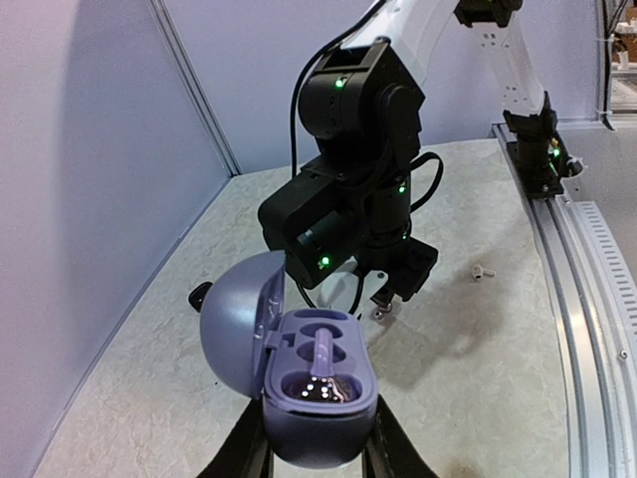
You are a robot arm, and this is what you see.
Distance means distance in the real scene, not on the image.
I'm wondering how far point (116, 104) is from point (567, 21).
about 99.9 centimeters

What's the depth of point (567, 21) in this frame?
about 48.4 centimeters

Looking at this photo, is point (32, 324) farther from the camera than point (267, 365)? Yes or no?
yes

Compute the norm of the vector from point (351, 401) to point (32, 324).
about 62.2 centimeters

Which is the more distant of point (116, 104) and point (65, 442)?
point (116, 104)

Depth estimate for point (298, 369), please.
about 7.7 centimeters

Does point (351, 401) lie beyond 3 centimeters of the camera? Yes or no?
yes

